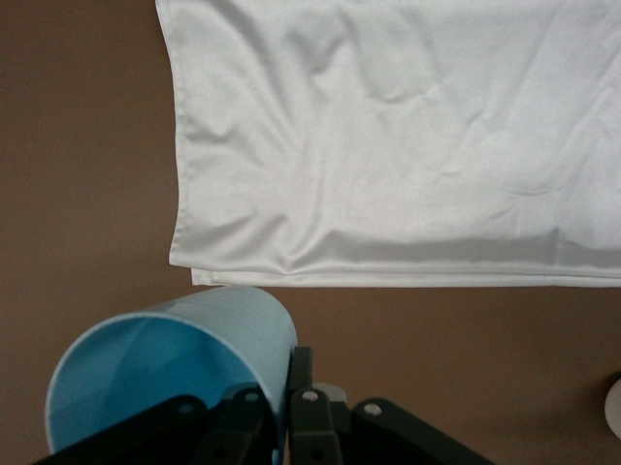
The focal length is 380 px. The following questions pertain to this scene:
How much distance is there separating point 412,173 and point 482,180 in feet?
0.252

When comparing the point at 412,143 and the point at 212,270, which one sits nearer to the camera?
the point at 412,143

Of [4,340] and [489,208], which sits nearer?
[489,208]

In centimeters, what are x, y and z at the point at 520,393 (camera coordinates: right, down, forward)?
(24.4, 18.6, 44.0)

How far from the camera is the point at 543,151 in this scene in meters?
0.406

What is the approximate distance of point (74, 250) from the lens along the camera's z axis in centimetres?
46.8

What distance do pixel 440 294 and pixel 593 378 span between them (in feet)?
0.662

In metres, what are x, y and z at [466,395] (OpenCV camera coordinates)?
(0.182, 0.190, 0.446)

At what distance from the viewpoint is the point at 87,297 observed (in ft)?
1.555

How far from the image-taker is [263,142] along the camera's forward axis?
0.430 m

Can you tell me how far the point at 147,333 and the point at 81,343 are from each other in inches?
1.61

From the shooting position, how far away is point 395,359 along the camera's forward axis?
0.448m

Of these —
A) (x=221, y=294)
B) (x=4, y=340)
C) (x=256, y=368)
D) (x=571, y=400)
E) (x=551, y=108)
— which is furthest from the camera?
(x=4, y=340)

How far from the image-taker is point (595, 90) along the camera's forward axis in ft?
1.296

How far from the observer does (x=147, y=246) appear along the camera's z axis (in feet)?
1.507

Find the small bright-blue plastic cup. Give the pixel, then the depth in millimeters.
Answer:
(176,372), 175 millimeters

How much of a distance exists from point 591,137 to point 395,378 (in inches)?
13.63

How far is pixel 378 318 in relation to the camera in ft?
1.457
